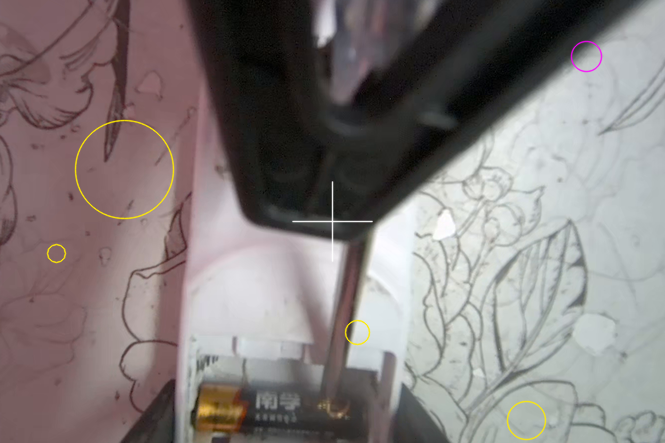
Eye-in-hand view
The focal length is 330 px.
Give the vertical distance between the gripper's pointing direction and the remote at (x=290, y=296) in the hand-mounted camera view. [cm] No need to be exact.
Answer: 4 up
